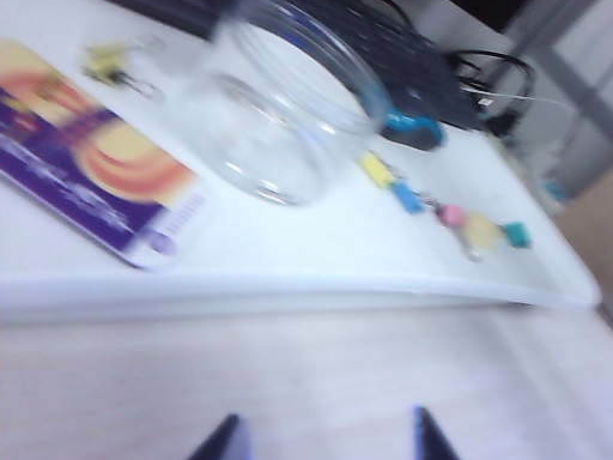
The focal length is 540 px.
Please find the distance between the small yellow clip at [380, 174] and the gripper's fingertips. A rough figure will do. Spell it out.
twelve inches

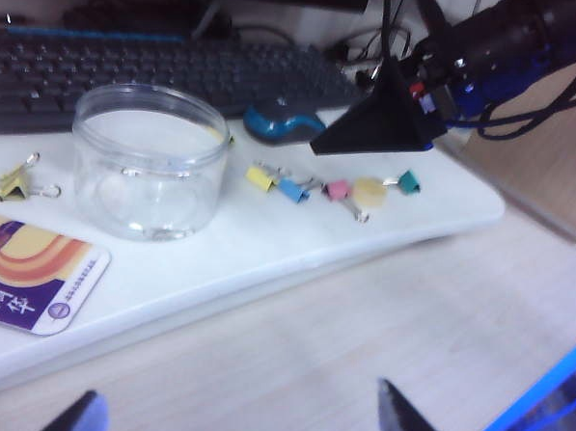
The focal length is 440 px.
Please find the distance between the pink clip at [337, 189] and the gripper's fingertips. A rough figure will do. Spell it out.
twelve inches

